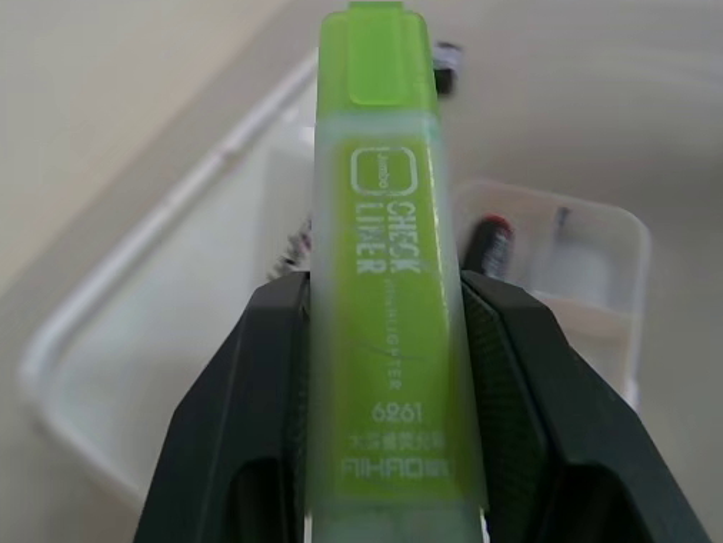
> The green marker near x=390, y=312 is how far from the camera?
The camera is 8.4 centimeters from the green marker near x=390, y=312.
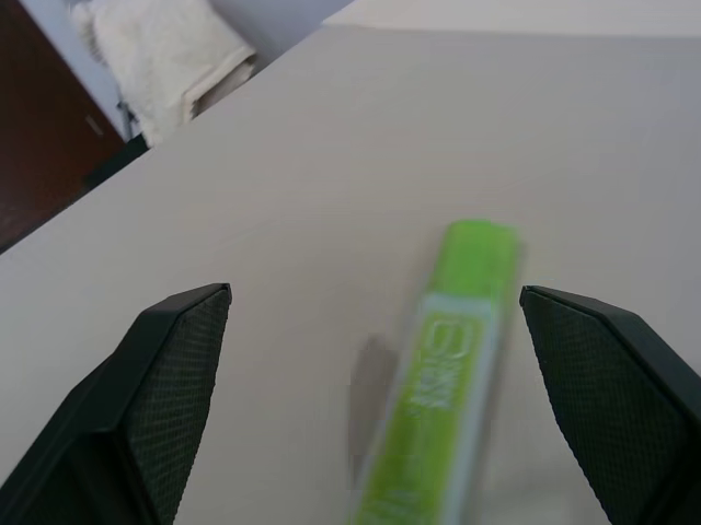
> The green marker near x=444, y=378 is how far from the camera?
The camera is 12.7 centimeters from the green marker near x=444, y=378.
